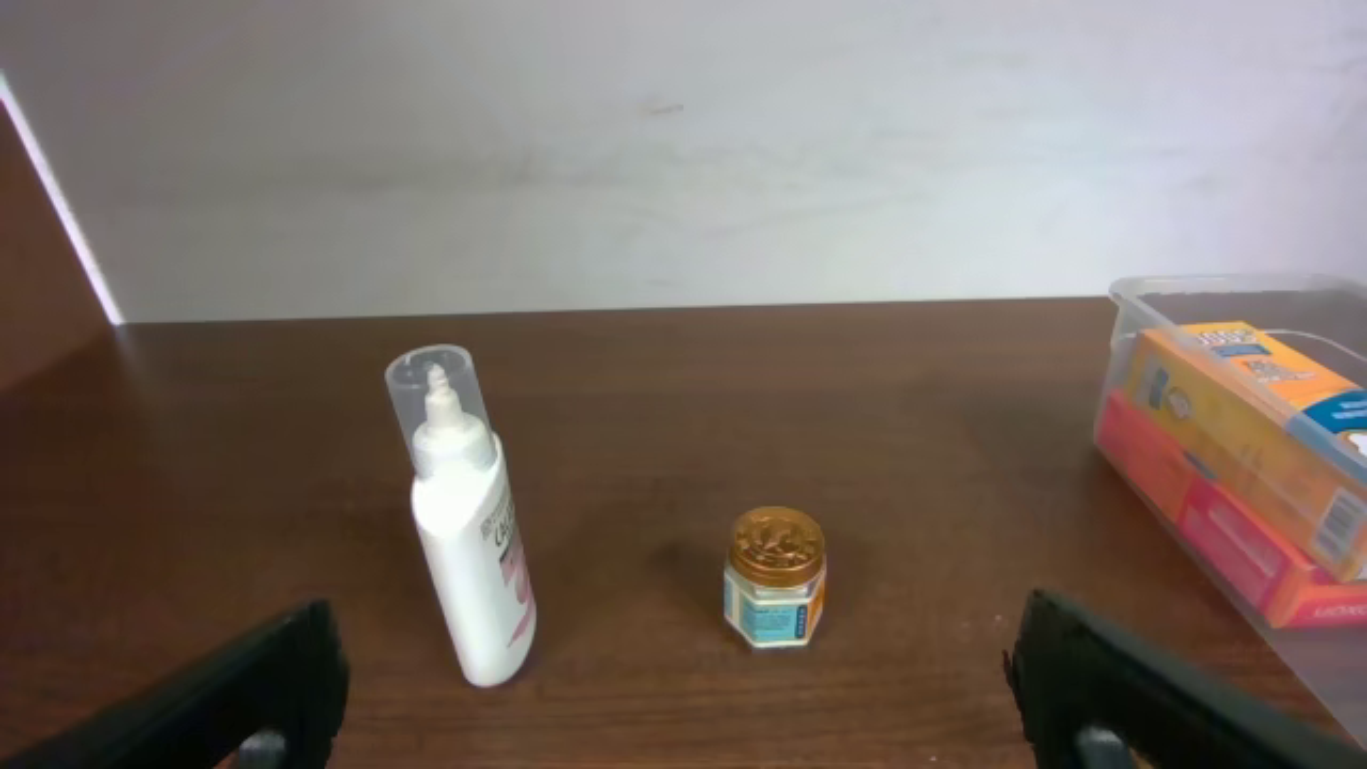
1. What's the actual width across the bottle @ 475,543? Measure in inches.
1.4 in
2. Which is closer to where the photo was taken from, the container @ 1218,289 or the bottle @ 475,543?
The bottle
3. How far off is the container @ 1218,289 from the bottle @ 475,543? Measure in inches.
16.0 in
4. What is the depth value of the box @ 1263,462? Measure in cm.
29.4 cm
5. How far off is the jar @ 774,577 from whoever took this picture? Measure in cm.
27.8 cm
